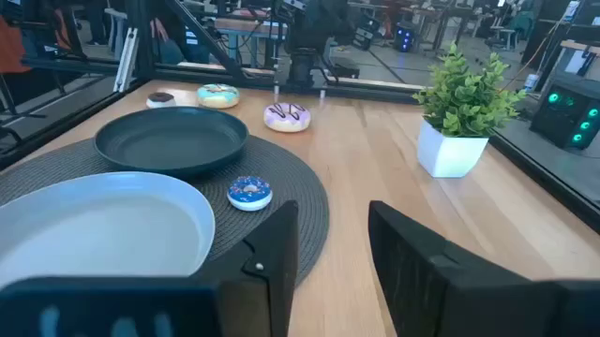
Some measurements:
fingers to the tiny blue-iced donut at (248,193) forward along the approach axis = 8.1 inches
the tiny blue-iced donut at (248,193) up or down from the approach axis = Down
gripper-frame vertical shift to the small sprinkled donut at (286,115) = 1.7 inches down
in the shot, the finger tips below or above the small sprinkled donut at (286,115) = Below
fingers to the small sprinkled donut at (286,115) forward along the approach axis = 16.8 inches
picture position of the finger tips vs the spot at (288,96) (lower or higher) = Lower
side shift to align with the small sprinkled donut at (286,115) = 1.3 inches to the left
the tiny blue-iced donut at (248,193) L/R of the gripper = Left
